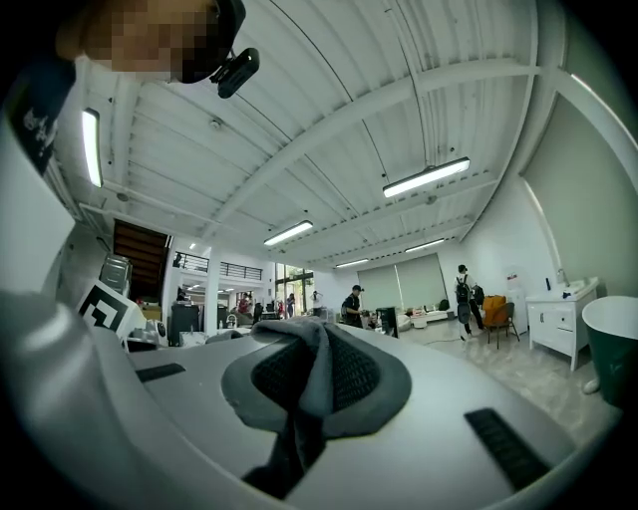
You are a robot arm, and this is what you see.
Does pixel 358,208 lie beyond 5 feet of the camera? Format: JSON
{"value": true}
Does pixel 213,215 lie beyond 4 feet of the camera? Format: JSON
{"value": true}
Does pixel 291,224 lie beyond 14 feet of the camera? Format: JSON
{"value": false}
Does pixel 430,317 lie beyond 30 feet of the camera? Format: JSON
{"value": false}
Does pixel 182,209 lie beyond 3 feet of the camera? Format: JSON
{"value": true}
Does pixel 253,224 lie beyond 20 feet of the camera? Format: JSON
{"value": false}
